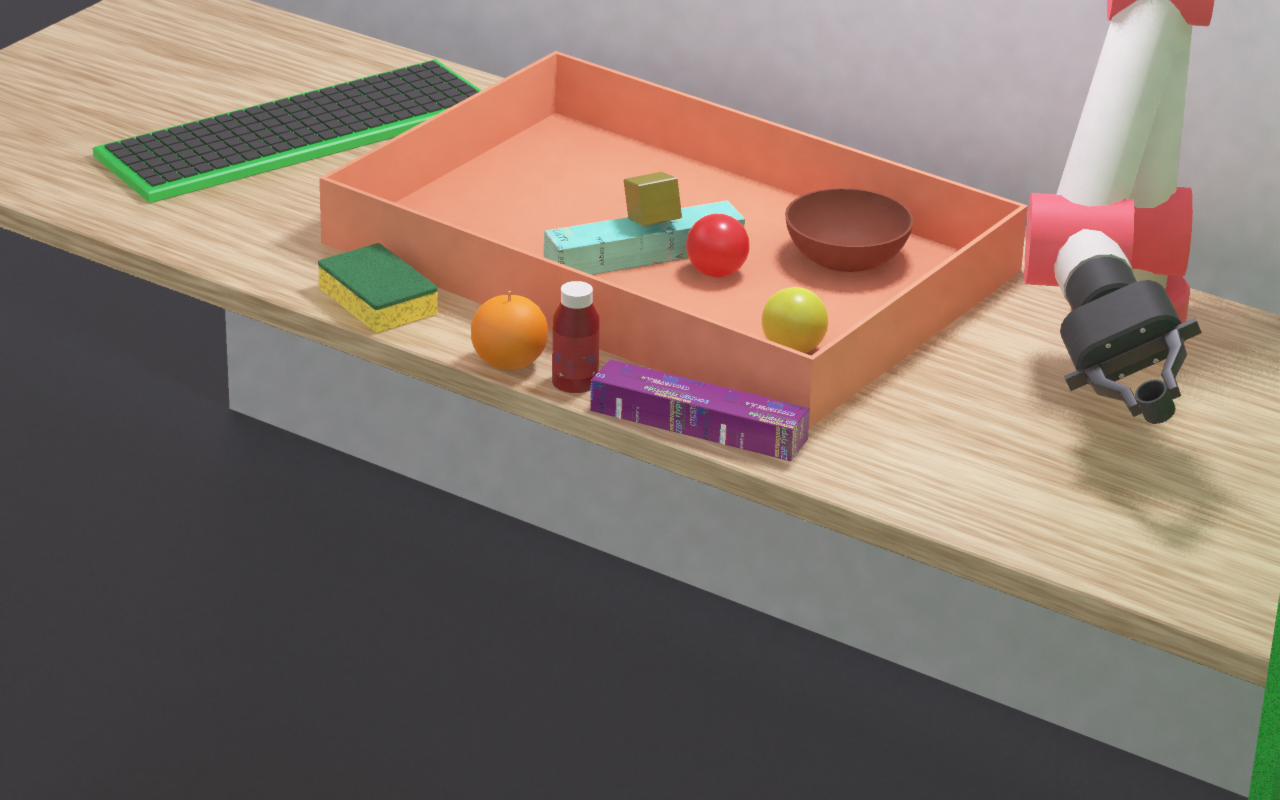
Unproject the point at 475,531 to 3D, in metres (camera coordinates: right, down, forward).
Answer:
(-0.209, 0.167, 4.096)

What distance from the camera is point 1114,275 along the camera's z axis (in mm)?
2994

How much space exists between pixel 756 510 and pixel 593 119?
580mm

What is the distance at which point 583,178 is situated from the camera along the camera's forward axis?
346.2cm

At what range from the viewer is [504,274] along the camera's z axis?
318.6 cm

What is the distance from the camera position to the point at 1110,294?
298.1 cm

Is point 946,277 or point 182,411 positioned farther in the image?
point 182,411

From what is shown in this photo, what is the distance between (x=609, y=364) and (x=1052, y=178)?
65.1 centimetres

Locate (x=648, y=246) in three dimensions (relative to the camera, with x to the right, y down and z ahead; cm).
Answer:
(0.9, -15.6, 328.4)

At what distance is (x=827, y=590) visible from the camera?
3882 millimetres

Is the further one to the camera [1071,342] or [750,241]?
[750,241]

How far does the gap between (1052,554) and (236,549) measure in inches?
58.11

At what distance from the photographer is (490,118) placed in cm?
349.8

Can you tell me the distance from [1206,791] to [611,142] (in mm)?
1001

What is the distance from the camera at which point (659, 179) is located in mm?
3268

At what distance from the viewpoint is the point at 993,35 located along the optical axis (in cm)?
342.0

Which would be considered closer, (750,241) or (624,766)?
(750,241)
